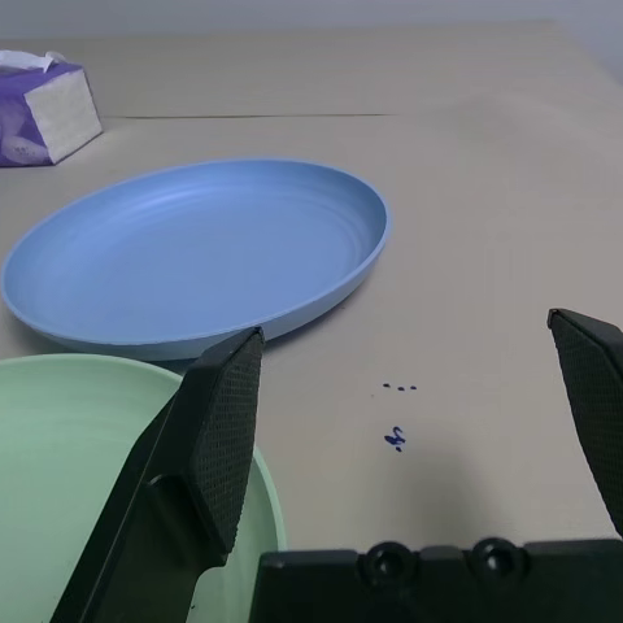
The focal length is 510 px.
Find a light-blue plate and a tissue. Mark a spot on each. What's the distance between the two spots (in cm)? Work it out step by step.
Light-blue plate: at (171, 260), depth ≈ 29.6 cm
Tissue: at (27, 109), depth ≈ 40.7 cm
Offset across the image ≈ 20.9 cm
Depth offset = 40.7 - 29.6 = 11.1 cm
Total distance = sqrt(offset across the image^2 + depth offset^2) = sqrt(20.9^2 + 11.1^2) = 23.7 cm
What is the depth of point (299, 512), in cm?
16.7
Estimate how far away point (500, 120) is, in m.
0.490
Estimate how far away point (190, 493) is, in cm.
8.2
